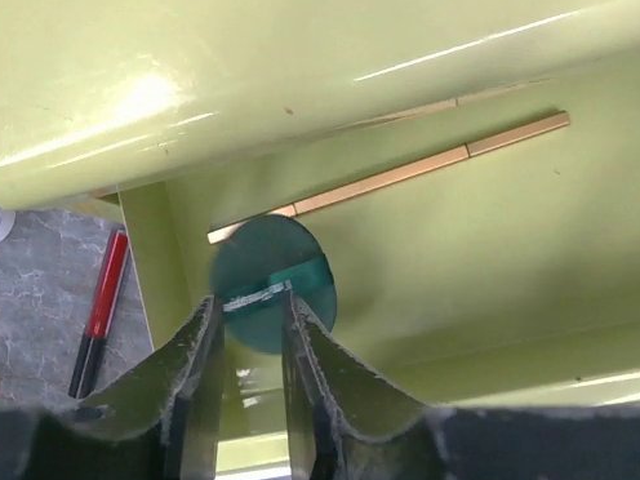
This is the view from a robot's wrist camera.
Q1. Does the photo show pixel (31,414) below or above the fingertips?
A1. below

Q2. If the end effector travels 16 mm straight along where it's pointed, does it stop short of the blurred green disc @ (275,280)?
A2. yes

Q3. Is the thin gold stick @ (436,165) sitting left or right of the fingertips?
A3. right

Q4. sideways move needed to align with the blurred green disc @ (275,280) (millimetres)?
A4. 8 to the right

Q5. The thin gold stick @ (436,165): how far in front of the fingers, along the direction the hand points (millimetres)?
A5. 88

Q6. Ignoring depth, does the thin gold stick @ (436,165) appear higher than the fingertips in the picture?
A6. yes

